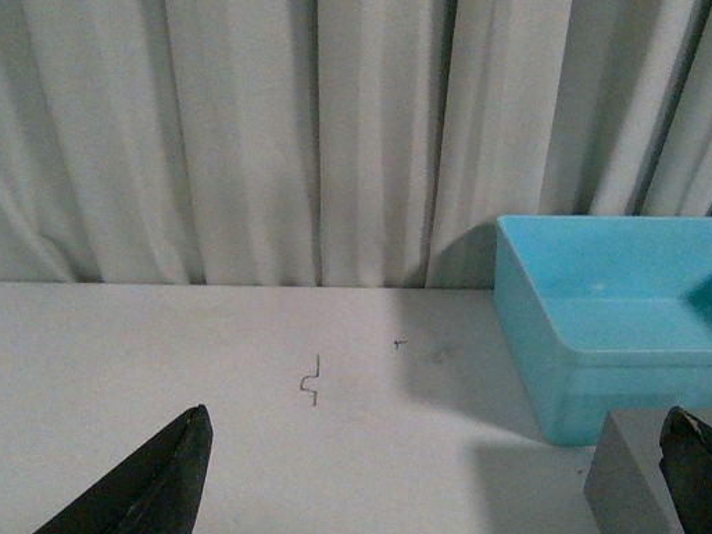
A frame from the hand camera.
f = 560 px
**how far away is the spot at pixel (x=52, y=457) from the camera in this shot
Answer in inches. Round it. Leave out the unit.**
17

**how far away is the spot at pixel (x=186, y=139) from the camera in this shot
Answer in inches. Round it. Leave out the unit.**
22

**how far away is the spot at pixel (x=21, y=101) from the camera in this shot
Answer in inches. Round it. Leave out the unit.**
22

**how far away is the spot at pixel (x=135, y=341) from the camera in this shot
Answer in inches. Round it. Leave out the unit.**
22

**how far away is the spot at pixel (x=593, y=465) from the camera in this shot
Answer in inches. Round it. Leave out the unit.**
15

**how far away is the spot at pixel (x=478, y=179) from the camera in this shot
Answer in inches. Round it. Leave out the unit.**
22

